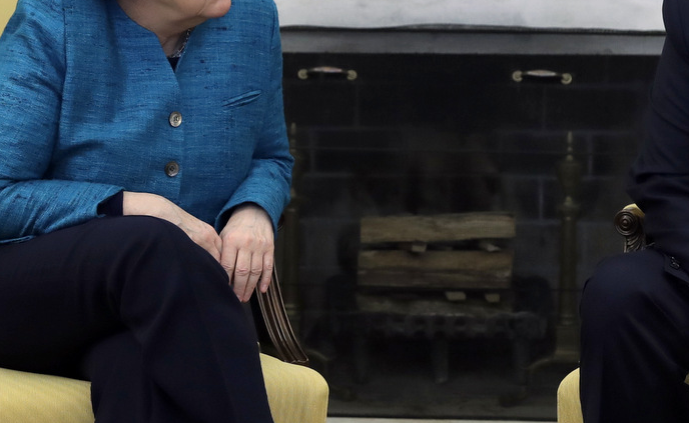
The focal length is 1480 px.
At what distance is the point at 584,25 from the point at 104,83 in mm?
1705

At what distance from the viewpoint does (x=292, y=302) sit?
11.5 ft

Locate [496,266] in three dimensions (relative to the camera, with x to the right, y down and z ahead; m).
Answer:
(0.35, 0.13, 3.41)

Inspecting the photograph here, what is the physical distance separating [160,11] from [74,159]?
237mm

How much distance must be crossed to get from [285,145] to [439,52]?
114 cm

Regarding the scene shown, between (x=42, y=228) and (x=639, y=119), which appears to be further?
(x=639, y=119)

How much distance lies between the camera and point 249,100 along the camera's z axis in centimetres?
216

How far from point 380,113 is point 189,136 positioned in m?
1.34

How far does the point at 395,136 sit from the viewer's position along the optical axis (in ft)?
11.2

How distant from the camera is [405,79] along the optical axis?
3388mm

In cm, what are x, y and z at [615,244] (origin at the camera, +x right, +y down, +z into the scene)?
(63, 8, 345)

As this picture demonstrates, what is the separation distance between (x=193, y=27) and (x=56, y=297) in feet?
1.55

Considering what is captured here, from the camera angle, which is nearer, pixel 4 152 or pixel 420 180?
pixel 4 152

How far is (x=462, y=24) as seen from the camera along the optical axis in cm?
352

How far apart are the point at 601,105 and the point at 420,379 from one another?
769 millimetres

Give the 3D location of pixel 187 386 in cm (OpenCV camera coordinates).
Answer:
(-19, 21, 181)

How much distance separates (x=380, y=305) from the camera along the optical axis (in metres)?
3.47

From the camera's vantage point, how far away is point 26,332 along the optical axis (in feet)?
6.38

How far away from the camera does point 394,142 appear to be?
3.43 m

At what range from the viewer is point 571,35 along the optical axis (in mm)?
3431
